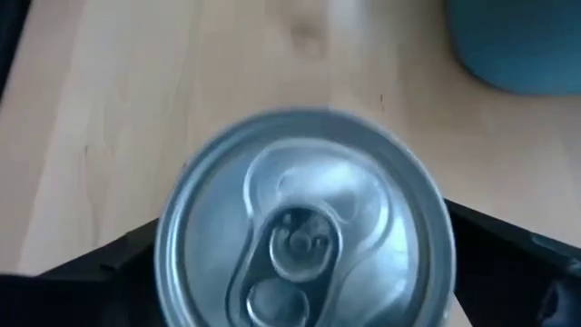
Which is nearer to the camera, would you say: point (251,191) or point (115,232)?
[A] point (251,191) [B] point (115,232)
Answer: A
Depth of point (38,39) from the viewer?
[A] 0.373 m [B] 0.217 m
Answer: B
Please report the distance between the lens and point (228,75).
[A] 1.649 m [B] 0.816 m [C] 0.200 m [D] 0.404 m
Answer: C
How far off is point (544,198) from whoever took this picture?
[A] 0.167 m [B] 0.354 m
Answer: A
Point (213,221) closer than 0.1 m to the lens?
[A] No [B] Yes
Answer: B
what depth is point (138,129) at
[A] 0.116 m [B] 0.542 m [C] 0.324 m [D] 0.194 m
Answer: D
